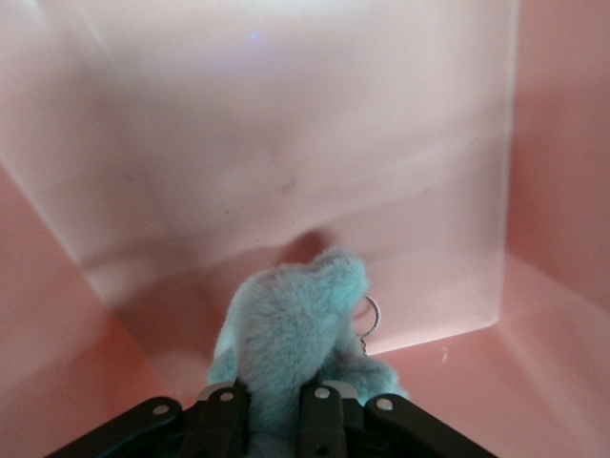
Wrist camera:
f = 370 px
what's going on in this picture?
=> a black gripper is at a fluffy light blue keychain toy inside a pink bin.
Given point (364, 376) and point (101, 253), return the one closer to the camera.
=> Point (364, 376)
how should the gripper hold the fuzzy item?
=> gently, by its soft body
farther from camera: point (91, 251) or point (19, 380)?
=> Point (91, 251)
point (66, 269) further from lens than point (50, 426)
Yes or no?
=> Yes
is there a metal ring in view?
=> yes, there's a small metal ring next to the fuzzy thing.
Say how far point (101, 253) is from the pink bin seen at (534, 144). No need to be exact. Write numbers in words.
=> Twenty centimetres
